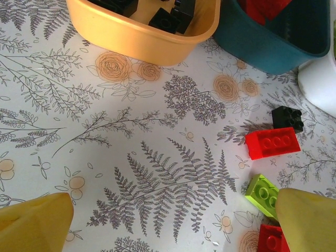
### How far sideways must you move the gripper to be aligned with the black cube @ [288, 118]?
Right by 0.156 meters.

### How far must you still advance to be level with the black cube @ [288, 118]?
0.180 meters.

